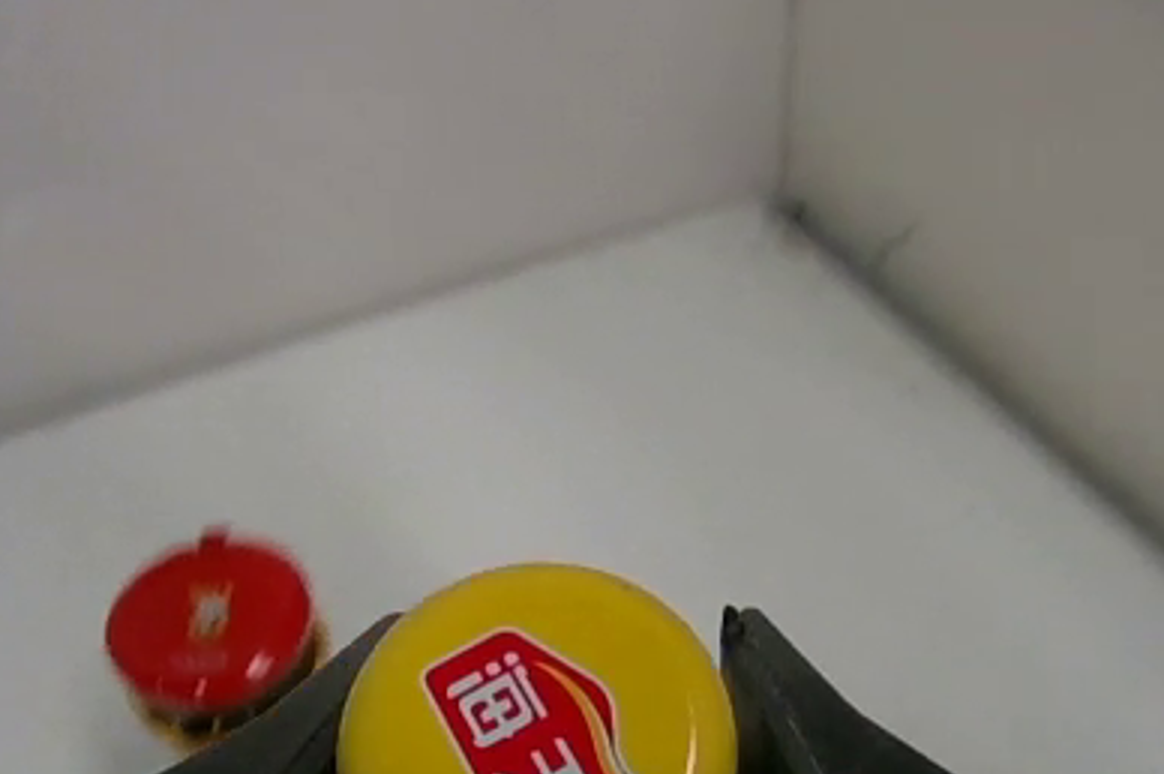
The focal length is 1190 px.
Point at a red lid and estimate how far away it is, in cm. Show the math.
Location: (211, 625)
Edge pixels: (142, 693), (282, 553)
Span in pixels = sqrt((282 - 142)^2 + (693 - 553)^2) = 198 px
Physical span: about 6.5 cm
Depth = focal length * physical span / span in pixels = 1190 * 6.5 / 198 = 39.1 cm
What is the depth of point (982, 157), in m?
0.597
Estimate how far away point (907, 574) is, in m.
0.567
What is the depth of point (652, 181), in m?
0.752
